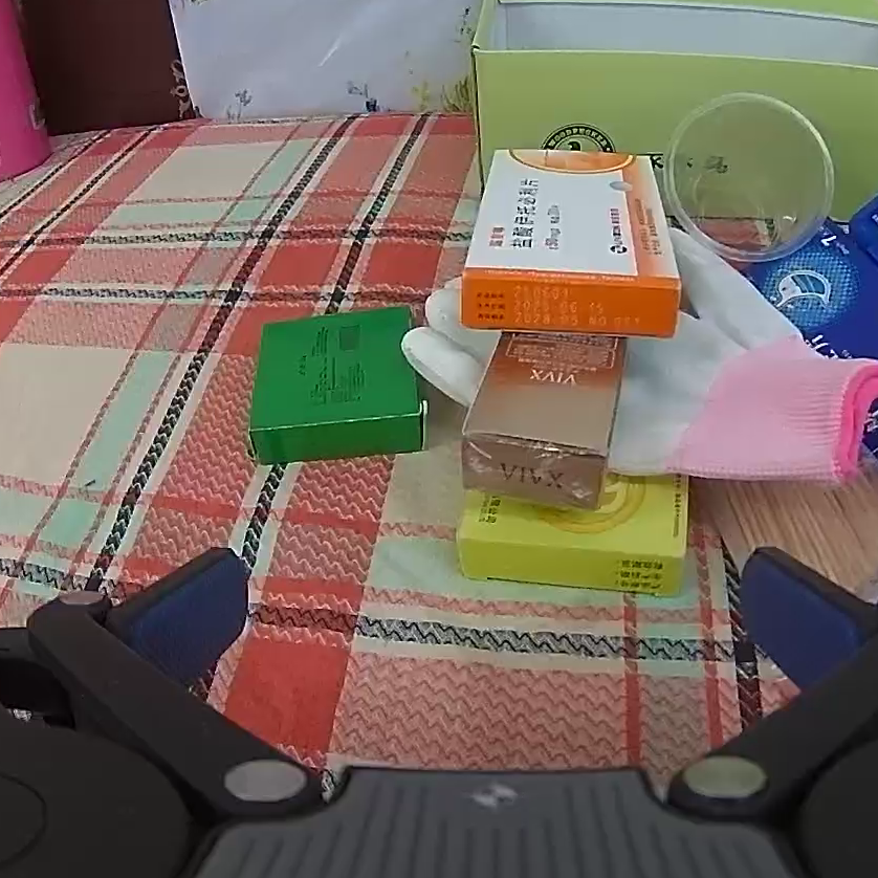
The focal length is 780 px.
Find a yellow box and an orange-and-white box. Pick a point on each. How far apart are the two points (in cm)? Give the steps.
Yellow box: at (622, 546), depth ≈ 21.1 cm
Orange-and-white box: at (570, 248), depth ≈ 24.3 cm
Offset in the image plane ≈ 8.8 cm
Depth offset = 24.3 − 21.1 = 3.2 cm
Straight-line distance = √(offset in the image plane² + depth offset²) = √(8.8² + 3.2²) = 9.4 cm
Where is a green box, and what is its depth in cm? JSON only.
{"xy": [583, 59], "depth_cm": 32.9}
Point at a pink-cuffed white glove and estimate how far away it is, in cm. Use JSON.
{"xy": [727, 395], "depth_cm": 23.4}
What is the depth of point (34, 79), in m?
0.52
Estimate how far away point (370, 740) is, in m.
0.19
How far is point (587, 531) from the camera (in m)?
0.22
